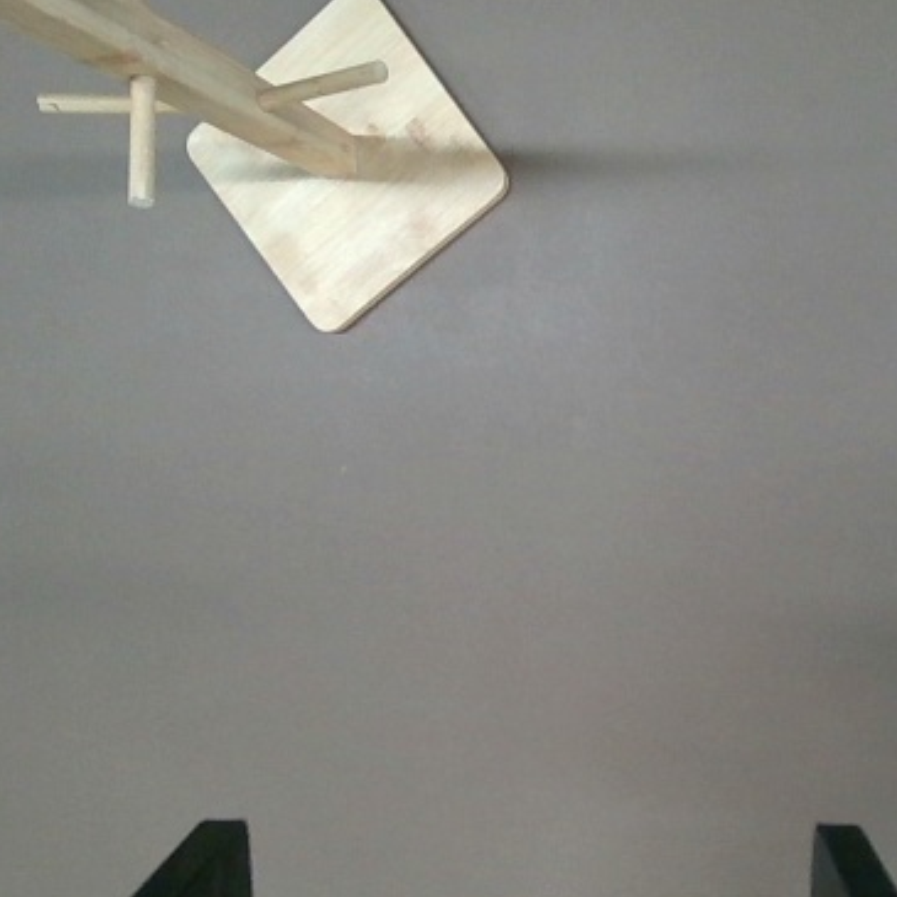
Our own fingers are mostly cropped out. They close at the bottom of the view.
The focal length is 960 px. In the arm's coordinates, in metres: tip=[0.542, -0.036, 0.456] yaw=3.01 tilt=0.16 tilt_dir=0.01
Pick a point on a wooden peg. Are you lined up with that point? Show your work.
Wooden peg: at (367, 74)
Spot straight below the gripper: (685, 533)
Error right in the picture ~ -0.138 m
Error up in the picture ~ 0.241 m
Picture right, in the arm's axes = (cos(yaw), sin(yaw)) = (cos(3.01), sin(3.01)) = (-0.991, 0.131)
Picture up, in the arm's axes = (-sin(yaw), cos(yaw)) = (-0.131, -0.991)
Move = error right * picture right + error up * picture up = -0.138 * (-0.991, 0.131) + 0.241 * (-0.131, -0.991) = (0.105, -0.257) m
New position = tip + move = (0.542, -0.036) + (0.105, -0.257) = (0.647, -0.293) m
Distance to move = sqrt(0.105**2 + (-0.257)**2) = 0.278 m
Lined up (within 0.02 m)? 0.278 >= 0.02, so no
